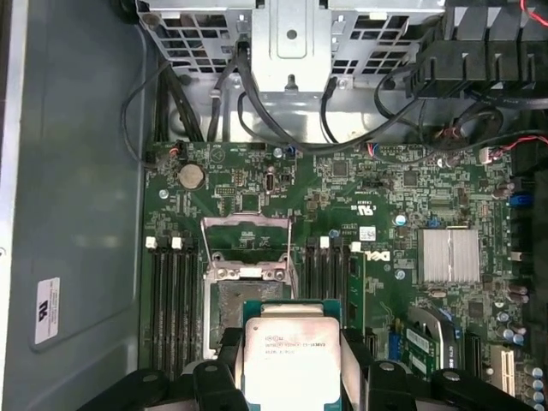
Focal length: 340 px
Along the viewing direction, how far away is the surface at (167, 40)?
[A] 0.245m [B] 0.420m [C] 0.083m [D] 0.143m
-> A
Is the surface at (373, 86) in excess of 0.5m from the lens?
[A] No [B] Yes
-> A
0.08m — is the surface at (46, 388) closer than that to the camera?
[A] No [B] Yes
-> A
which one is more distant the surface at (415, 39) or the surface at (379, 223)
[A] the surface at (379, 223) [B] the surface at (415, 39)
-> A
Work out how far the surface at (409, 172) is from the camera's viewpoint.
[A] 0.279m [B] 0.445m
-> A
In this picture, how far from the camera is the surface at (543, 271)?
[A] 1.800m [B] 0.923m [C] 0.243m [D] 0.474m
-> C
